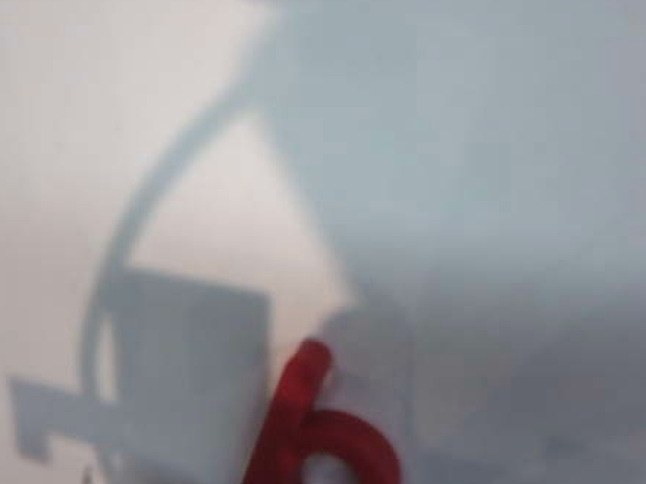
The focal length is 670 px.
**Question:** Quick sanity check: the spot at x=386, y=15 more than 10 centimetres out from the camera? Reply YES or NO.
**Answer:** NO

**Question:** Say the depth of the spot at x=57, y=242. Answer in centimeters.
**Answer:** 11

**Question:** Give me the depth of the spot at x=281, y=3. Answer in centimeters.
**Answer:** 9

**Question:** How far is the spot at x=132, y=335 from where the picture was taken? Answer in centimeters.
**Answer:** 11

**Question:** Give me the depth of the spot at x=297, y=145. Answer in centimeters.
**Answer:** 9

